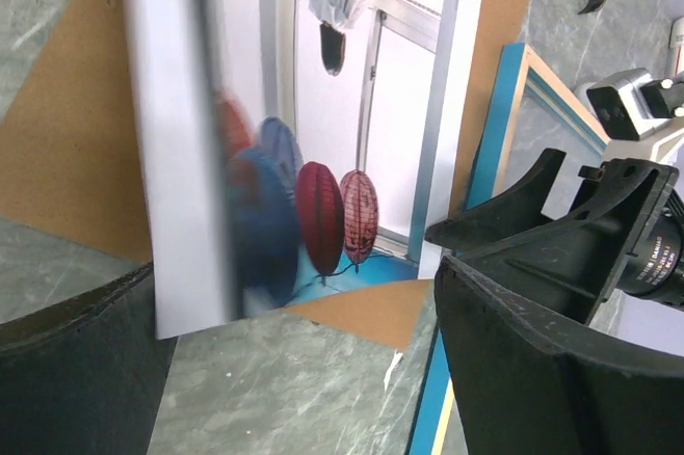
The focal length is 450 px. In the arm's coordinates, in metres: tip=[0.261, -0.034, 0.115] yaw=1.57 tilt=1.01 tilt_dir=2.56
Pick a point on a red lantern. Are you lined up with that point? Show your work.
Red lantern: pixel (357, 185)
Spot straight below the gripper: (180, 226)
Gap right in the image ≈ 0.116 m
Gap up in the image ≈ 0.018 m
Image right, in the arm's axes = (cos(yaw), sin(yaw)) = (cos(1.57), sin(1.57)) = (0.001, 1.000)
Image up, in the arm's axes = (-sin(yaw), cos(yaw)) = (-1.000, 0.001)
Move = gap right × image right + gap up × image up = 0.116 × (0.001, 1.000) + 0.018 × (-1.000, 0.001) = (-0.018, 0.116) m
New position = tip + move = (0.261, -0.034) + (-0.018, 0.116) = (0.243, 0.082) m
Distance to move = √((-0.018)² + 0.116²) = 0.117 m
Lined up (within 0.02 m)? 0.117 ≥ 0.02, so no
